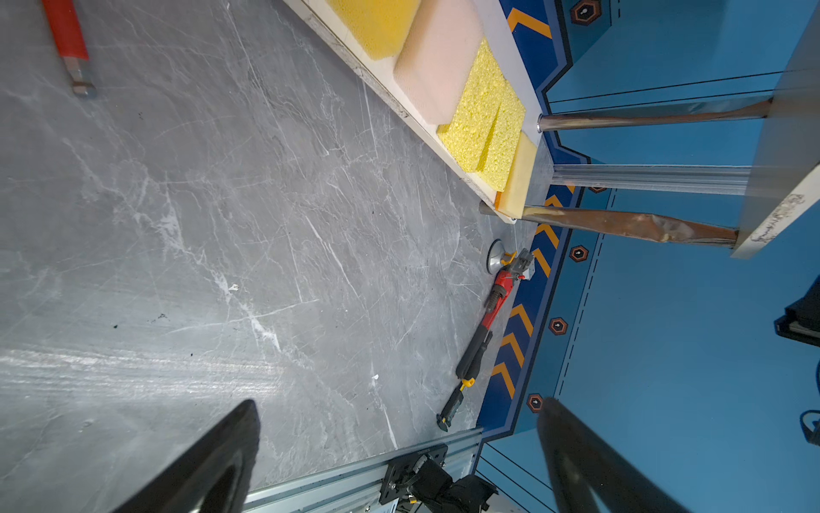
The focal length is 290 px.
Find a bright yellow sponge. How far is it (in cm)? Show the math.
Pixel: (462, 136)
Edge pixels: (454, 158), (492, 55)
Size in the image = √((492 − 454)² + (158 − 55)²) = 110 px
Actual size ≈ 12.6 cm
Distance = focal length × actual size ÷ size in the image = 290 × 12.6 ÷ 110 = 33.2 cm
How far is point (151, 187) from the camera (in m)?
0.207
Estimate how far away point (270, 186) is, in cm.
26.7
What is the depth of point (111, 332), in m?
0.206
